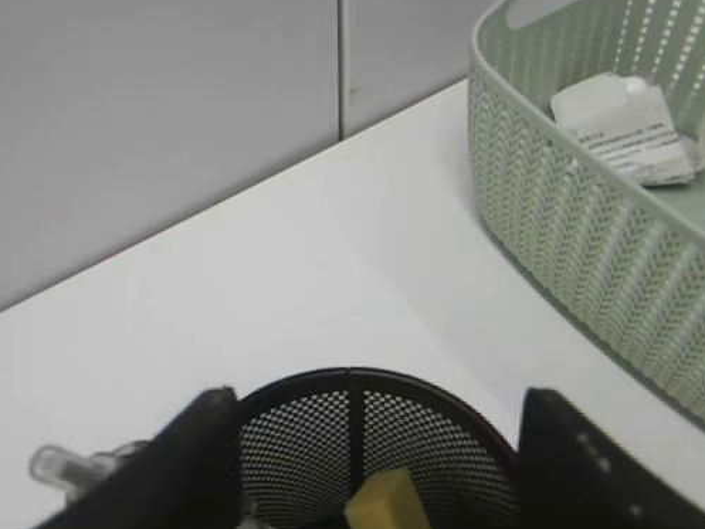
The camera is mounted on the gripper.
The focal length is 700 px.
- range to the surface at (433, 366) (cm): 27
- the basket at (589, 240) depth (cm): 24
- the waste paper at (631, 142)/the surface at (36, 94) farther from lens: waste paper at (631, 142)
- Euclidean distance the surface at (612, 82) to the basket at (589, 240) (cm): 12
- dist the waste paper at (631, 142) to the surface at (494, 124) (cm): 10
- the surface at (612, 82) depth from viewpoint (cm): 32
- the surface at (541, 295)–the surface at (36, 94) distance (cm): 21
